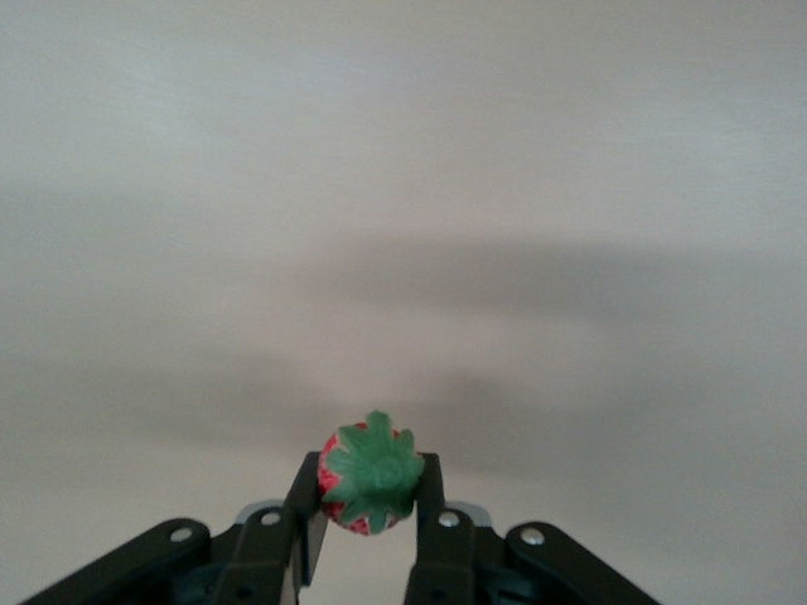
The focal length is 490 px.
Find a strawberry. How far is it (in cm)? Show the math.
Position in the image: (368, 488)
Edge pixels: (346, 426), (395, 524)
Apparent span = √((395 - 346)² + (524 - 426)²) = 110 px
Physical span ≈ 3.1 cm
Depth = focal length · physical span / apparent span = 490 · 3.1 / 110 = 13.8 cm
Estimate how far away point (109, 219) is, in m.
0.212
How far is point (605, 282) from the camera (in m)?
0.223
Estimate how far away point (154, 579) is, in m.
0.096
